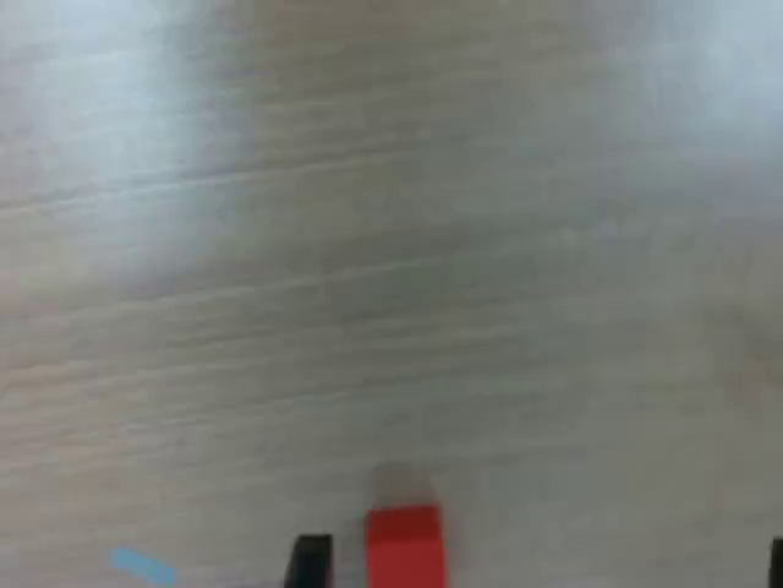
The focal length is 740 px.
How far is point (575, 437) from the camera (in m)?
0.263
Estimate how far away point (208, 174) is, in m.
0.249
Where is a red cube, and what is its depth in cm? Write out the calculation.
Pixel: (404, 546)
Endpoints: (365, 545), (444, 545)
Span in pixels = 444 - 365 = 79 px
Physical span ~ 2.5 cm
Depth = focal length * physical span / span in pixels = 740 * 2.5 / 79 = 23.4 cm
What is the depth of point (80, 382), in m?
0.257
